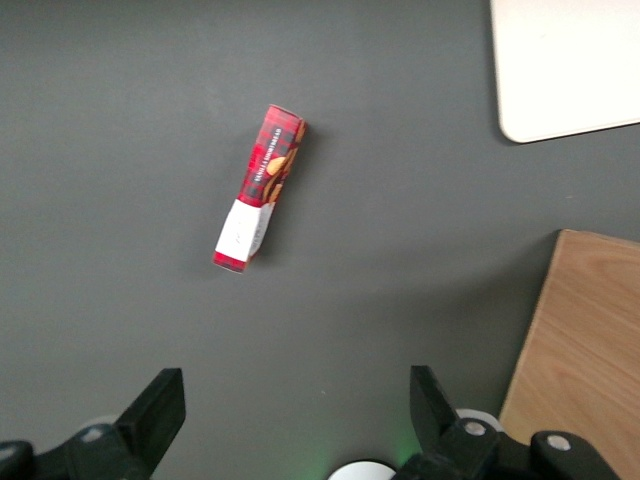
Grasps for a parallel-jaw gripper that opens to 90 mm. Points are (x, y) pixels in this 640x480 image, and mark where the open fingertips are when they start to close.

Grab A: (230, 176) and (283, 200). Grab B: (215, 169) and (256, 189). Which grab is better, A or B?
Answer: A

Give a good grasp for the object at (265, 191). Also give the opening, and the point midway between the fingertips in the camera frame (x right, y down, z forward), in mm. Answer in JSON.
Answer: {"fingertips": [[237, 182], [276, 199]], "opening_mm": 54, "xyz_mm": [-84, -70, 495]}

